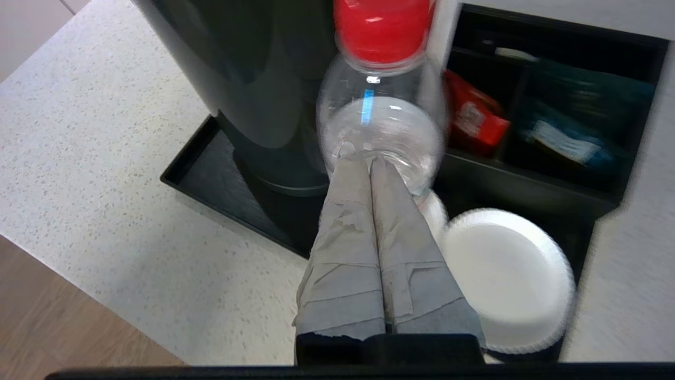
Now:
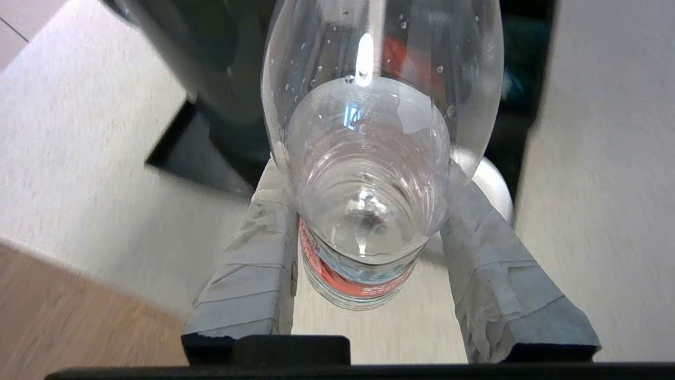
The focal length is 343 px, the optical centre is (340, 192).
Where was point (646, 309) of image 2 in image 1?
out of view
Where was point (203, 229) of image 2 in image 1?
[214, 261]
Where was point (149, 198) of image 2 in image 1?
[161, 216]
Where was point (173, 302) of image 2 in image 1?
[172, 342]
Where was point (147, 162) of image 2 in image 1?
[164, 177]
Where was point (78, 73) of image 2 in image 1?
[107, 65]
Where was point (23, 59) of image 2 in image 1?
[56, 43]
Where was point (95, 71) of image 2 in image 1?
[124, 65]
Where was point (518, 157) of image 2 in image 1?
[585, 235]
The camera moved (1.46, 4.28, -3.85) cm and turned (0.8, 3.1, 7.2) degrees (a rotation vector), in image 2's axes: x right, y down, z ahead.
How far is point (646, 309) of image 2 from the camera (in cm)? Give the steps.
Same point in image 1: out of view, so can't triangulate
Depth ~ 26.0 cm
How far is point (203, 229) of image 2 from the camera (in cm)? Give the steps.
Same point in image 1: (214, 261)
Lens distortion: small
Without the rotation = (214, 261) rotated by (-0.8, -3.1, -7.2) degrees = (202, 284)
Parallax in y = 284 - 229 = 55 px
Pixels from centre = 284 - 192 = 92 px
Depth = (focal length * move down - pixels from centre * move ahead) / parallax = (343 * 4.28 - 92 * (-3.85)) / 55 = (1468.04 - (-354.2)) / 55 = 1822.24 / 55 = 33.1 cm
